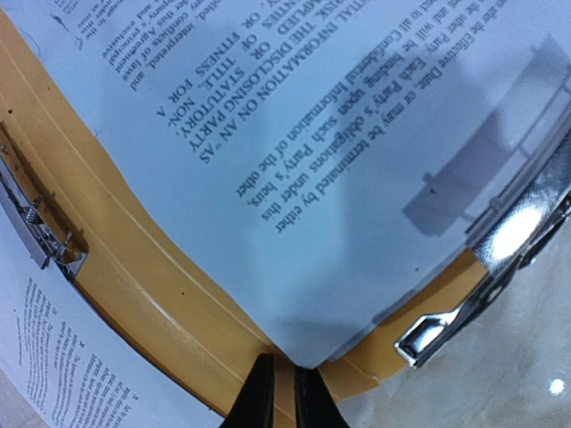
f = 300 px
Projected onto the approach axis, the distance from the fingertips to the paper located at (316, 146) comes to 0.010 m.
